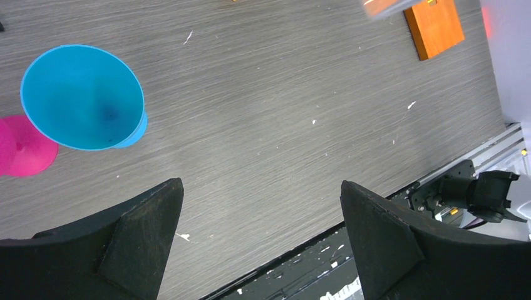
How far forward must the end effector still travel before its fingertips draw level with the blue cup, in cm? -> 14.1 cm
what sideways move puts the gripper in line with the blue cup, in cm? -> 18.5 cm to the left
